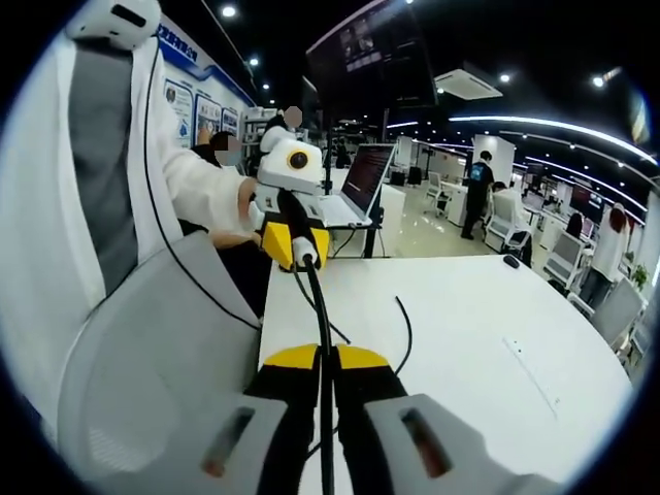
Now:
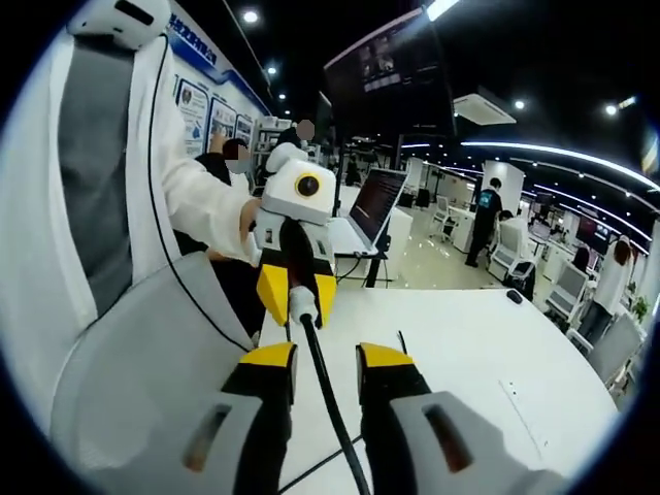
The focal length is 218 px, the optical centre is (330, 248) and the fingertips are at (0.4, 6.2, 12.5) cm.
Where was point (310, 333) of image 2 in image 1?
[311, 272]
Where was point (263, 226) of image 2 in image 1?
[262, 195]
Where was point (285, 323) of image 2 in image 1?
[291, 265]
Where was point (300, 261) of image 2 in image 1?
[297, 220]
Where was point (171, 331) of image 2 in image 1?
[177, 310]
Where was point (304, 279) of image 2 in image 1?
[302, 232]
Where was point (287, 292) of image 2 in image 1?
[290, 242]
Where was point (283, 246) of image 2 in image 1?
[281, 209]
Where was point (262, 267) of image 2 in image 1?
[266, 224]
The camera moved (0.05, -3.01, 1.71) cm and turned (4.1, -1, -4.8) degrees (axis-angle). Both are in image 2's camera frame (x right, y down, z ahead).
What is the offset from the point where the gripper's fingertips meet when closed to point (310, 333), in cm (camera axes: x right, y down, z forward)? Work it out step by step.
In image 1: (311, 272)
Lens distortion: too large to triangulate
Estimated depth ~ 14.0 cm
Right of the camera ~ -1.3 cm
Down from the camera ~ 5.8 cm
From the fingertips = (right, down, depth) - fingertips = (-1.3, 5.8, 14.0) - (0.4, 6.2, 12.5) = (-1.7, -0.4, 1.5) cm
Would closing now pinch that exact spot? maybe
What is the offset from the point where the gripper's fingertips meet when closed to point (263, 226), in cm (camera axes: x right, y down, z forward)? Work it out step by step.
In image 1: (262, 195)
Lens distortion: too large to triangulate
Estimated depth ~ 20.4 cm
Right of the camera ~ -6.5 cm
Down from the camera ~ -2.2 cm
From the fingertips = (right, down, depth) - fingertips = (-6.5, -2.2, 20.4) - (0.4, 6.2, 12.5) = (-6.9, -8.4, 7.9) cm
Would closing now pinch that exact spot? no
